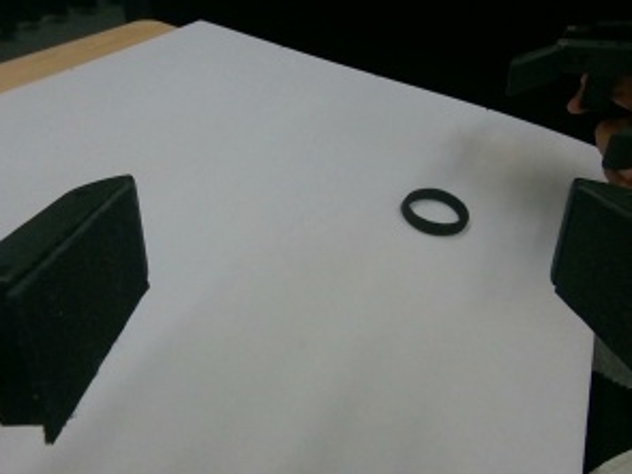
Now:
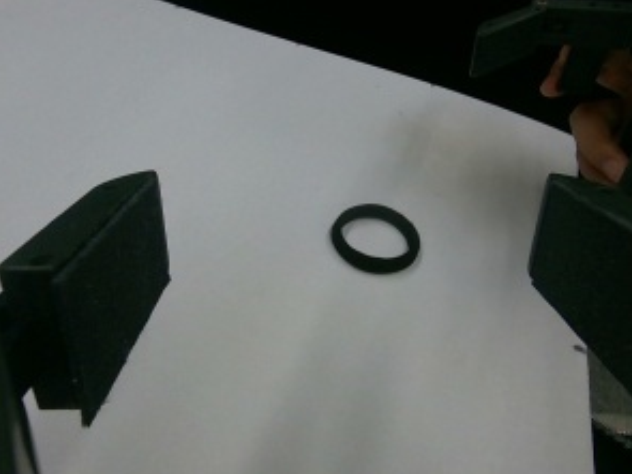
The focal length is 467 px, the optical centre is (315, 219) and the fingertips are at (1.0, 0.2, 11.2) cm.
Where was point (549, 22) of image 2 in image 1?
[569, 56]
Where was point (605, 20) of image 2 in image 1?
[611, 55]
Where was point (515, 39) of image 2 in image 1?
[540, 67]
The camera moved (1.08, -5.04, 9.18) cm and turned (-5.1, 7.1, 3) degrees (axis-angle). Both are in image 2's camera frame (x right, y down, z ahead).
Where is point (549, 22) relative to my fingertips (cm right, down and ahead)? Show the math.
Match in image 1: (569, 56)
Lens distortion: small
Without the rotation = (569, 56) rotated by (5.1, -7.1, -3) degrees = (496, 7)
Parallax in x = 496 - 549 = -53 px
Pixels from centre = 496 - 315 = 181 px
Depth = (focal length · move right - pixels from centre · move ahead) / parallax = (467 · 1.08 - 181 · 9.18) / (-53) = (504.36 - 1661.58) / (-53) = -1157.22 / (-53) = 21.8 cm
Right of the camera = (x - centre x) · depth / focal length = (549 - 315) · 21.8 / 467 = 10.9 cm
Down from the camera = (y - centre y) · depth / focal length = (22 - 219) · 21.8 / 467 = -9.2 cm
Offset = (right, down, depth) - fingertips = (10.9, -9.2, 21.8) - (1.0, 0.2, 11.2) = (9.9, -9.4, 10.6) cm
Between the fingers? no
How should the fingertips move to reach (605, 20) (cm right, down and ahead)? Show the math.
Match in image 1: (611, 55)
Lens distortion: small
Without the rotation = (611, 55) rotated by (5.1, -7.1, -3) degrees = (535, 6)
Parallax in x = 535 - 605 = -70 px
Pixels from centre = 535 - 315 = 220 px
Depth = (focal length · move right - pixels from centre · move ahead) / parallax = (467 · 1.08 - 220 · 9.18) / (-70) = (504.36 - 2019.6) / (-70) = -1515.24 / (-70) = 21.6 cm
Right of the camera ≈ 13.5 cm
Down from the camera ≈ -9.4 cm
Offset = (right, down, depth) - fingertips = (13.5, -9.4, 21.6) - (1.0, 0.2, 11.2) = (12.5, -9.6, 10.4) cm
Between the fingers? no
